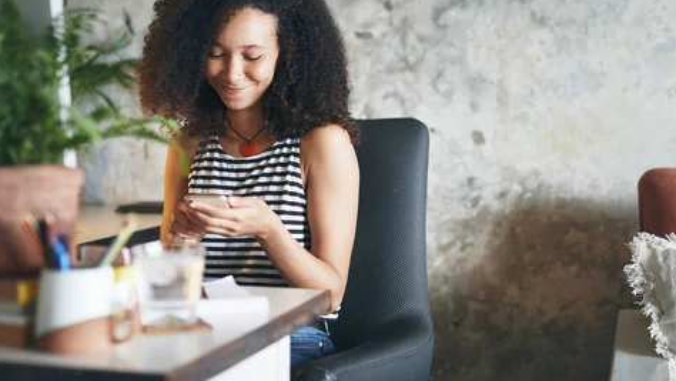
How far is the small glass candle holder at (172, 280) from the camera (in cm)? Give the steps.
Endpoints: (159, 242), (159, 330)
Physical size ≈ 10.6 cm
Size in the image = 330 - 242 = 88 px
Focal length ≈ 1020 px
Depth = focal length · physical size / size in the image = 1020 · 10.6 / 88 = 122.9 cm
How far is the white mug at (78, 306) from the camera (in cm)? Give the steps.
Endpoints: (73, 268), (74, 355)
Physical size ≈ 9.3 cm
Size in the image = √((74 - 73)² + (355 - 268)²) = 87 px
Depth = focal length · physical size / size in the image = 1020 · 9.3 / 87 = 109.0 cm
